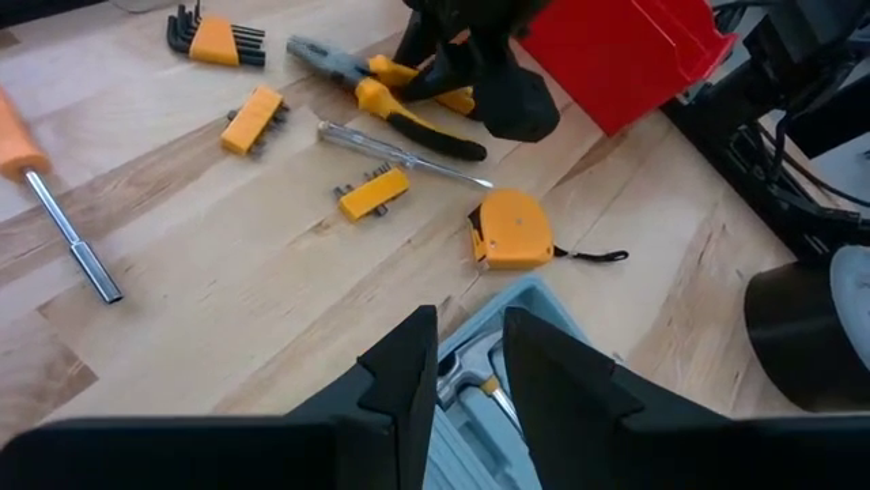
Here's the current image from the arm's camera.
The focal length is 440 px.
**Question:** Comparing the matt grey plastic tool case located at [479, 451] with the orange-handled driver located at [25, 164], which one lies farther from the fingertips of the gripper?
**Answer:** orange-handled driver

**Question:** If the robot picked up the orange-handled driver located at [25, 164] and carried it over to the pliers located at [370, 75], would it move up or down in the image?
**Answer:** up

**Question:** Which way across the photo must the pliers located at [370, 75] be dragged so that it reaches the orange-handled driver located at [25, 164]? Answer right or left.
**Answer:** left

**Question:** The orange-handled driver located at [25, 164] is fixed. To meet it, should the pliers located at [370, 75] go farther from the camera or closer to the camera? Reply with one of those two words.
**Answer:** closer

